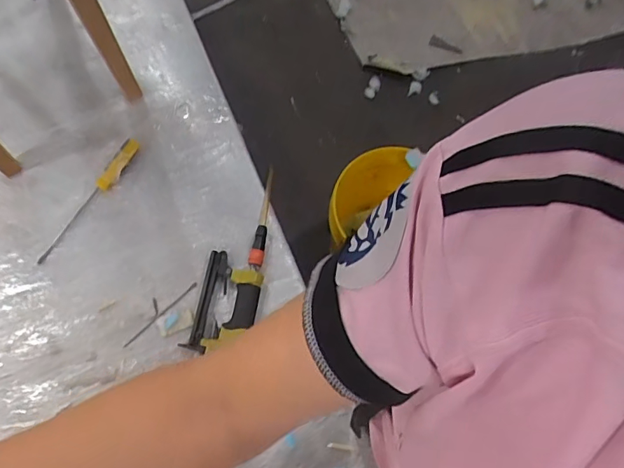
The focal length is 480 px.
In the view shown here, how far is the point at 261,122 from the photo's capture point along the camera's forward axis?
5.183 feet

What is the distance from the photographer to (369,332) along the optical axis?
9.48 inches

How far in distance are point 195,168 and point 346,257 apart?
0.739 m

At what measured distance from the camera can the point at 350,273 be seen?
9.95 inches

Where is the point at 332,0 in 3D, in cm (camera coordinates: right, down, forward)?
(7.5, -88.8, 185.2)

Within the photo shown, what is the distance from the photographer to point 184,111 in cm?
96.5

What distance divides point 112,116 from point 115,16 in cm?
21.7

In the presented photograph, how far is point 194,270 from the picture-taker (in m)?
0.868

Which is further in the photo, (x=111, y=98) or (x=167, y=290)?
(x=111, y=98)

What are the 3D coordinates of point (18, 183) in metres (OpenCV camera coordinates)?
(-0.565, -0.097, 0.887)

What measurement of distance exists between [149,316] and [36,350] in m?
0.198

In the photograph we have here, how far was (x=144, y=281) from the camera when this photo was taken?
853 mm

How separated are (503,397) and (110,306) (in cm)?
77.4

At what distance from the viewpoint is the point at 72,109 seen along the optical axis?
3.170ft

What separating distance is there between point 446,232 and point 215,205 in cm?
76.2

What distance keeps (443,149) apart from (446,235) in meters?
0.041

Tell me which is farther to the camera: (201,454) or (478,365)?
(201,454)

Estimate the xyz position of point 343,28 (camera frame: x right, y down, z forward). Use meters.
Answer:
(0.116, -0.782, 1.855)

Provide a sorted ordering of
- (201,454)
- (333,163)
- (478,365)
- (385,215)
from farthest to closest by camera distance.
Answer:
(333,163), (201,454), (385,215), (478,365)

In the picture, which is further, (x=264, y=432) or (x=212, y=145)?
(x=212, y=145)

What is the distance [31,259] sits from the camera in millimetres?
849

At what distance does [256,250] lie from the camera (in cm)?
85.6

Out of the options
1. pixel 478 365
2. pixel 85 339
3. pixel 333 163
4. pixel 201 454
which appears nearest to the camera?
pixel 478 365
